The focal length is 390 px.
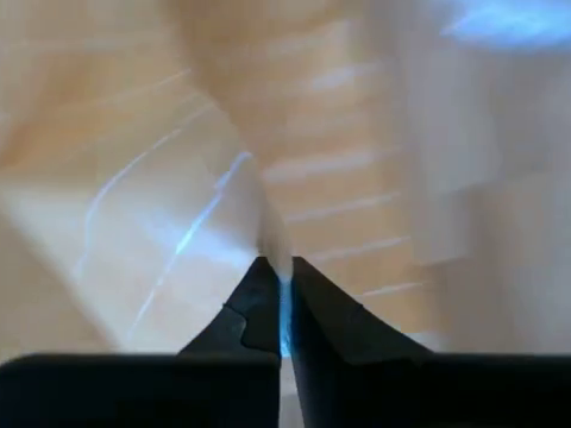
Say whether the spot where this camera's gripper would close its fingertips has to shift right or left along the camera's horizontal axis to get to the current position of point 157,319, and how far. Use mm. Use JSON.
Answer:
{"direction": "left", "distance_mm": 77}

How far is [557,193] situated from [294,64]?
23.8 centimetres

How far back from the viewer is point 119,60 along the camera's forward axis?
0.794 feet

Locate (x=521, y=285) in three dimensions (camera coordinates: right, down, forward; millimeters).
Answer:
(177, 54, 309)

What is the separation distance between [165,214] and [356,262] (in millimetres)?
135

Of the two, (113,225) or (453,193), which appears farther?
(453,193)

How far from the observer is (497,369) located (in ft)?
0.121

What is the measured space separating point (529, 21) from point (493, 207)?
0.516ft

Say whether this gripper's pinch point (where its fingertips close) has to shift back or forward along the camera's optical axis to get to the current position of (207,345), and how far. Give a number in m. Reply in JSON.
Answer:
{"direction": "back", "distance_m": 0.051}

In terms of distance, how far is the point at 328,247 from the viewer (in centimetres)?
27.4

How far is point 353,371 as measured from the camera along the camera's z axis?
6.0 cm

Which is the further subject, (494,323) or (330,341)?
(494,323)

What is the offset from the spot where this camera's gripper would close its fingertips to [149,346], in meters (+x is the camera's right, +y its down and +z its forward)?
(-0.082, 0.062, 0.117)

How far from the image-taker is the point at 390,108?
305mm

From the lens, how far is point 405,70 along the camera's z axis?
31.3 cm

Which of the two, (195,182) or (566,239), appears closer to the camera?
(195,182)

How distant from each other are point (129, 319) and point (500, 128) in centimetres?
31.7

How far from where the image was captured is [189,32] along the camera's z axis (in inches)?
10.32

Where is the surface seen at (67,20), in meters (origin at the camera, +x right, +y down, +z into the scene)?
(-0.144, -0.128, 0.239)

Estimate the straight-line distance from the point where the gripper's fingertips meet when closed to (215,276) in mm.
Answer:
140

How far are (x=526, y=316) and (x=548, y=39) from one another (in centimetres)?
23.7

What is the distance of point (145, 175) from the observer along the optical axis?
23.6 centimetres

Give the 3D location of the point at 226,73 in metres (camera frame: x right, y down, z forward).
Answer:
(-0.042, -0.100, 0.271)

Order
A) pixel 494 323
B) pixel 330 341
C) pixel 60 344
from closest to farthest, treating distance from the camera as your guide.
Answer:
1. pixel 330 341
2. pixel 60 344
3. pixel 494 323

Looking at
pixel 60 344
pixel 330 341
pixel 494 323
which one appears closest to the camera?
pixel 330 341

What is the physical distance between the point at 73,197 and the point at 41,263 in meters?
0.043

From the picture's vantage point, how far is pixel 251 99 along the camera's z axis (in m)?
0.274
